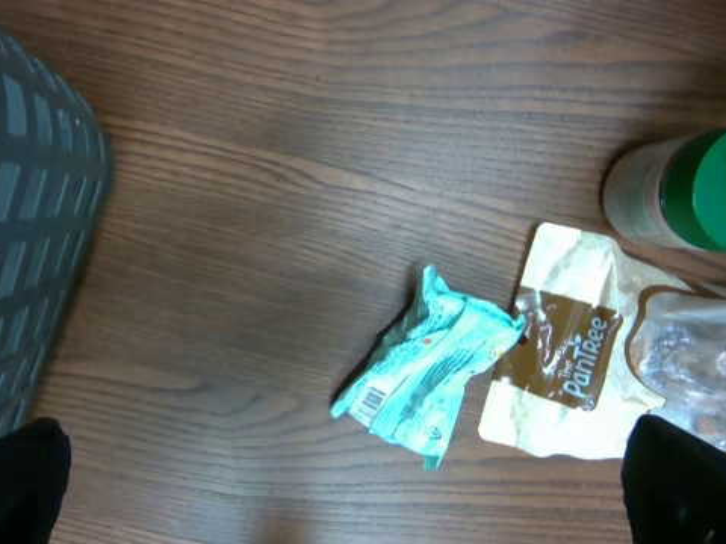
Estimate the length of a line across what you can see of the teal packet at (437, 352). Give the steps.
Physical size ≈ 11.2 cm
Opposite edges: (383, 439), (473, 297)
Size in pixels = √((473 - 383)² + (439 - 297)²) = 168 px
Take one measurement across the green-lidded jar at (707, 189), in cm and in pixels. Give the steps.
Physical size ≈ 6.1 cm
Opposite edges: (707, 132), (707, 250)
Size in pixels = 250 - 132 = 118 px
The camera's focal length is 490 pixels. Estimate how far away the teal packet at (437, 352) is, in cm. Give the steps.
Depth = focal length × physical size / size in pixels = 490 × 11.2 / 168 = 32.7 cm
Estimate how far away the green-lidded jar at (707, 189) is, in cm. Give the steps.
Depth = focal length × physical size / size in pixels = 490 × 6.1 / 118 = 25.3 cm
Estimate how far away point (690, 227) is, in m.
0.257
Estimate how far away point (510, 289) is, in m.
0.336
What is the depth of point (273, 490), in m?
0.353
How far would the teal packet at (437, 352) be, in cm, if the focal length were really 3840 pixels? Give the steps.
Depth = focal length × physical size / size in pixels = 3840 × 11.2 / 168 = 256.0 cm
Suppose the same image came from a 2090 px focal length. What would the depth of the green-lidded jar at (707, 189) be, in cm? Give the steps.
Depth = focal length × physical size / size in pixels = 2090 × 6.1 / 118 = 108.0 cm
